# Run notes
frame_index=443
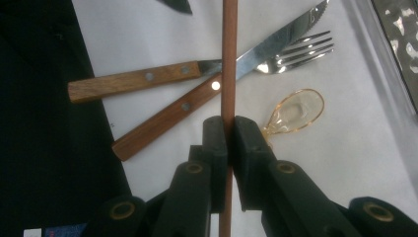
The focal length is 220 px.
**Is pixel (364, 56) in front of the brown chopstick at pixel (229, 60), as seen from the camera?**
No

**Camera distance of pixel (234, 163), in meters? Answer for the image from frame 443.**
0.085 meters

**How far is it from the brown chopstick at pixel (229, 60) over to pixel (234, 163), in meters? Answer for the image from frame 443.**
0.042 meters

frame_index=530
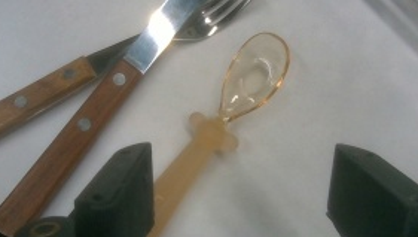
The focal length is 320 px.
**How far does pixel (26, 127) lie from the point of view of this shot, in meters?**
0.165 meters

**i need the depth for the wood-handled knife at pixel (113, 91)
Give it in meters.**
0.156 meters

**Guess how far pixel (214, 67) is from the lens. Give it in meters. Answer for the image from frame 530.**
0.173 meters

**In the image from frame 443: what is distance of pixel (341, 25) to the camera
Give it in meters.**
0.182 meters

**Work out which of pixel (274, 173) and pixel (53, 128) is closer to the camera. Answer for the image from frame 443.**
Pixel (274, 173)

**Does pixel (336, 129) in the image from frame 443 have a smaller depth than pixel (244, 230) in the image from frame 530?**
No

